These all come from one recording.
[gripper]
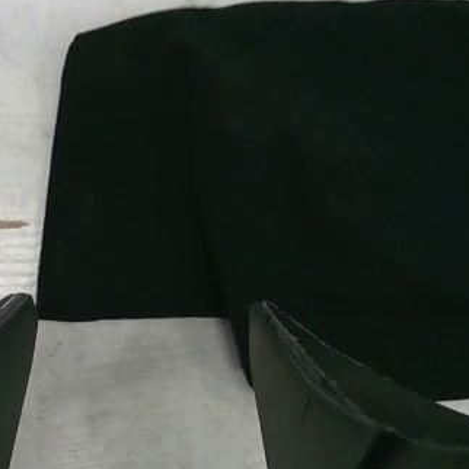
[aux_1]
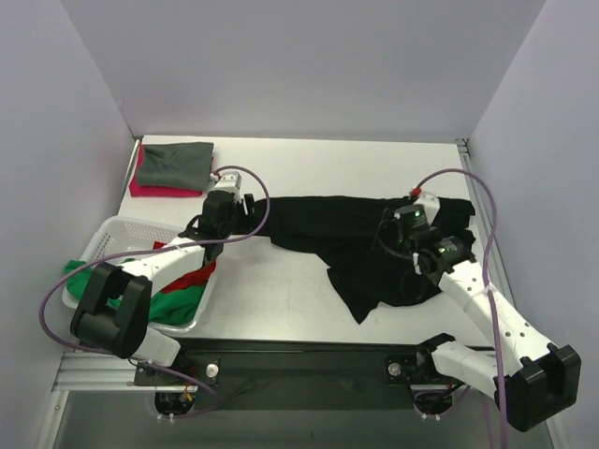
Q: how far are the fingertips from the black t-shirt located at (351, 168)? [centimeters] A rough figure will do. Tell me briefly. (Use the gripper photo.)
About 15 cm straight-line.
